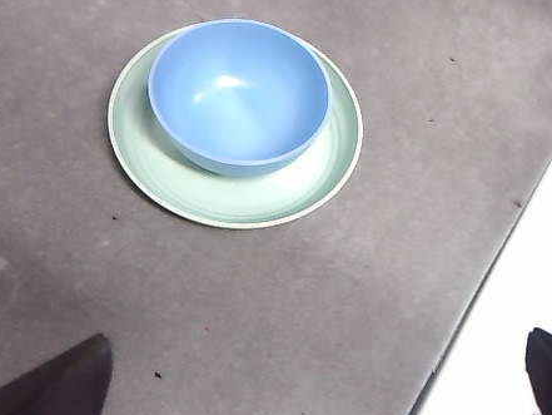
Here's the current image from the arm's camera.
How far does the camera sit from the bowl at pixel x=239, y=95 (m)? The depth is 0.493 m.
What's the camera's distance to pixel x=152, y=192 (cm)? 43.0 cm.
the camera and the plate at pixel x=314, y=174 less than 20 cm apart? nope
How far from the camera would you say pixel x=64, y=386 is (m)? 0.105 m, roughly.
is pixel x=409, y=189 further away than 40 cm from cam yep
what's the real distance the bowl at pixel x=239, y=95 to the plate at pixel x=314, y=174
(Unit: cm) Close to 9.7 cm.
